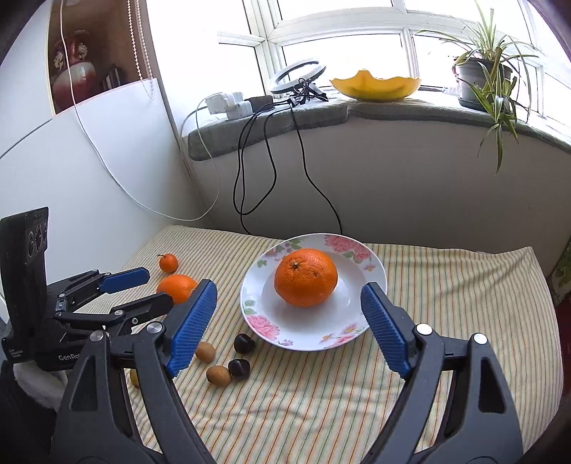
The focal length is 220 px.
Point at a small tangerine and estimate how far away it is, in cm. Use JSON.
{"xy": [168, 263], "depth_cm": 36.0}
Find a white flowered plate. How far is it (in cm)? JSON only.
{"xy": [342, 312], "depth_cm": 23.8}
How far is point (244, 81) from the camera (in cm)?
87.7
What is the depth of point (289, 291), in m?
0.23
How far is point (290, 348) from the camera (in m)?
0.19
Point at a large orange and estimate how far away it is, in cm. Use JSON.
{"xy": [306, 277], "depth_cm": 23.0}
